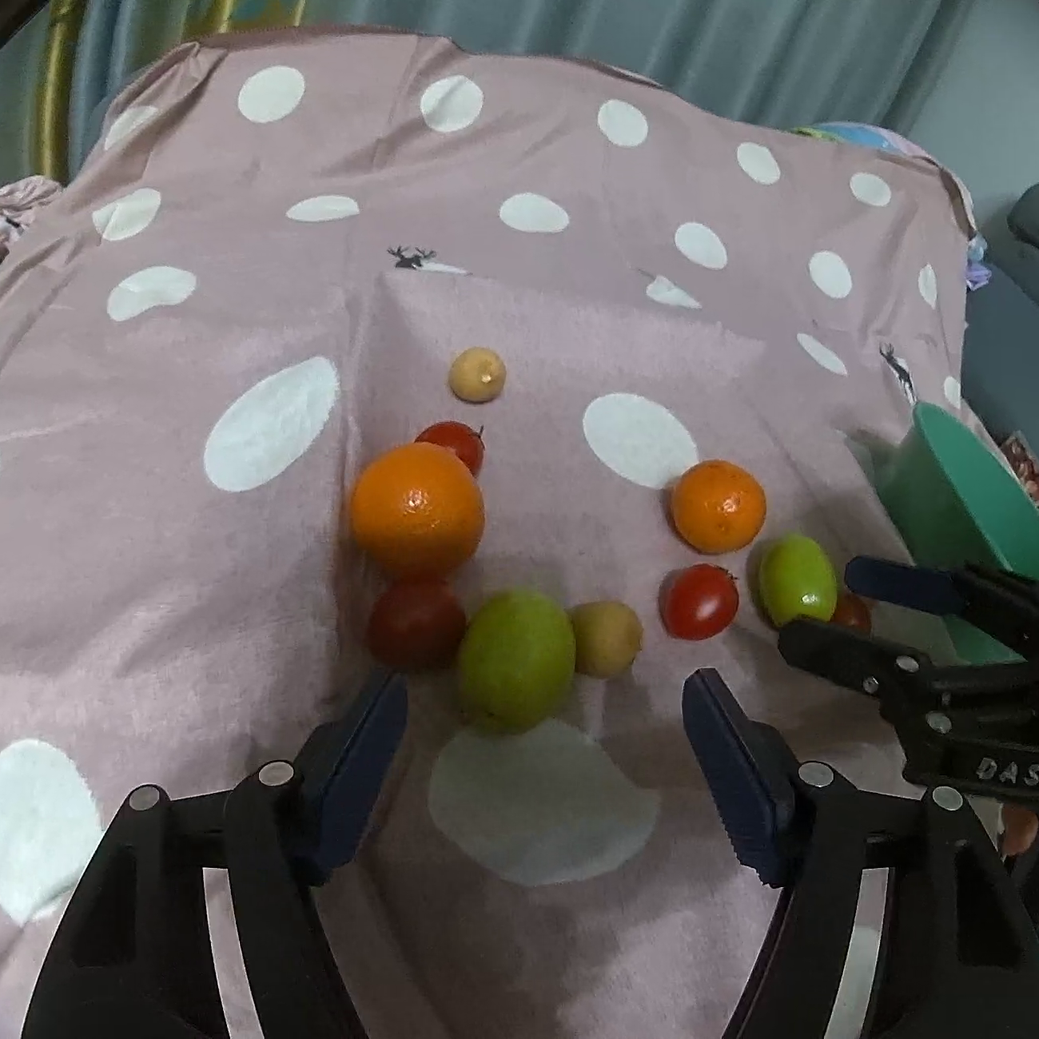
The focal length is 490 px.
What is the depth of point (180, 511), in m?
0.15
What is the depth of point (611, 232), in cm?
42.4
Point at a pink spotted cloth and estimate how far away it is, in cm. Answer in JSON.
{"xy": [205, 337], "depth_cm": 20.2}
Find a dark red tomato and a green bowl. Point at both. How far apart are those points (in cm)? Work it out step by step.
Dark red tomato: pixel (702, 597), depth: about 17.7 cm
Green bowl: pixel (950, 499), depth: about 18.8 cm
Offset in the image plane: about 15.5 cm
Depth offset = 18.8 - 17.7 = 1.1 cm
Distance = sqrt(offset in the image plane^2 + depth offset^2) = sqrt(15.5^2 + 1.1^2) = 15.5 cm
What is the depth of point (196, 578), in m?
0.14
